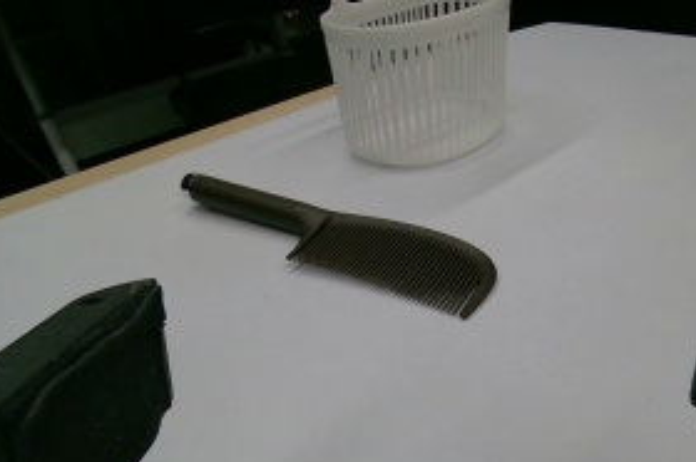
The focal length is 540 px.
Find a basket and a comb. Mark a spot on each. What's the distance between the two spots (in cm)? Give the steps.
Basket: at (416, 50), depth ≈ 31.7 cm
Comb: at (413, 262), depth ≈ 27.4 cm
Offset across the image ≈ 12.8 cm
Depth offset = 31.7 - 27.4 = 4.3 cm
Distance = √(offset across the image² + depth offset²) = √(12.8² + 4.3²) = 13.5 cm
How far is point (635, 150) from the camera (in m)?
0.370
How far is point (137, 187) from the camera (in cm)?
39.5
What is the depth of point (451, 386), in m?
0.211
